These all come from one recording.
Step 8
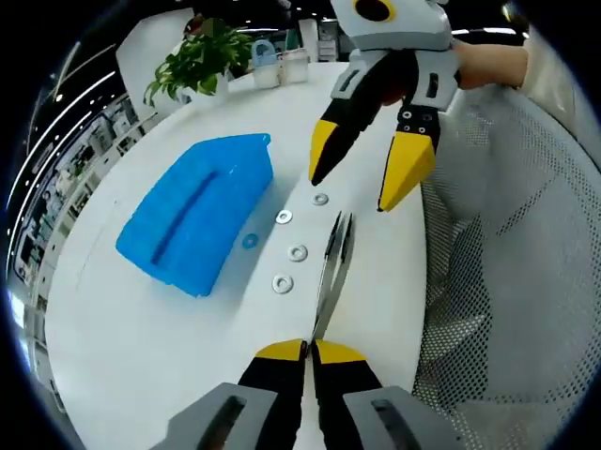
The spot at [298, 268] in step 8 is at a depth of 15 centimeters.
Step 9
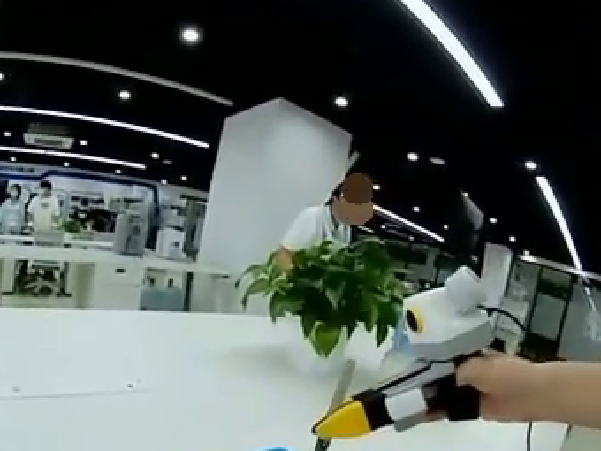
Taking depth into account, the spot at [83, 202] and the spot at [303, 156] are 342 centimeters apart.
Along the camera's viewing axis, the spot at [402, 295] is 84 centimeters out.
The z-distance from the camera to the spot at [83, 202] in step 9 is 483 centimeters.
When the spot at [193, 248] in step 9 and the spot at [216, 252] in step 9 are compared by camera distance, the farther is the spot at [193, 248] in step 9.
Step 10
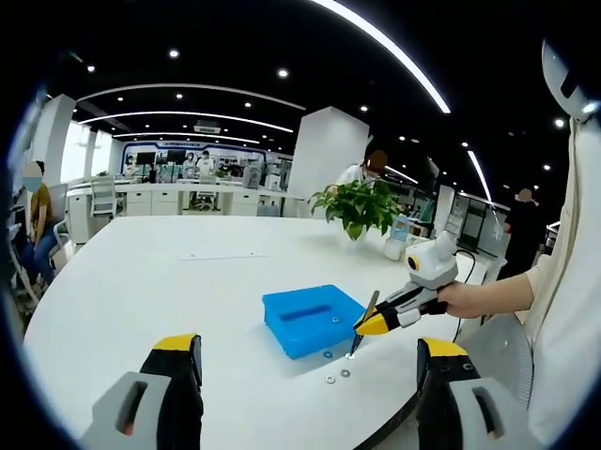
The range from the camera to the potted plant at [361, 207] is 74 centimeters.
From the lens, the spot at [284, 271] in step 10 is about 56 centimeters away.
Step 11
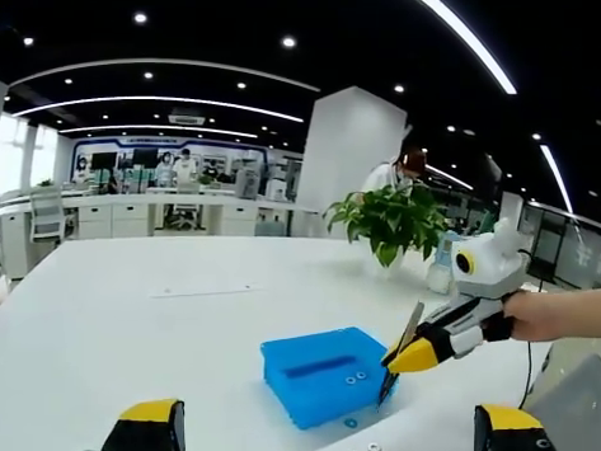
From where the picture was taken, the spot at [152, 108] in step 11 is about 451 centimeters away.
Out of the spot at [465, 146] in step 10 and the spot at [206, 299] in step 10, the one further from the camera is the spot at [465, 146] in step 10.
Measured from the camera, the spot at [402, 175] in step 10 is 467 centimeters away.
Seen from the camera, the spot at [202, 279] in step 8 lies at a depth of 14 centimeters.
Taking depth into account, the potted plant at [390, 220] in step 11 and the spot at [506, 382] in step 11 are 52 centimeters apart.
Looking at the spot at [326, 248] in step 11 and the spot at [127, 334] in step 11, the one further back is the spot at [326, 248] in step 11.
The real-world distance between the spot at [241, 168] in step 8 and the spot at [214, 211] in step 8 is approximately 5 centimeters.
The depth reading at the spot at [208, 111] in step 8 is 48 centimeters.
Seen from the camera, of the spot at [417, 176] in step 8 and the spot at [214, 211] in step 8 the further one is the spot at [214, 211] in step 8.
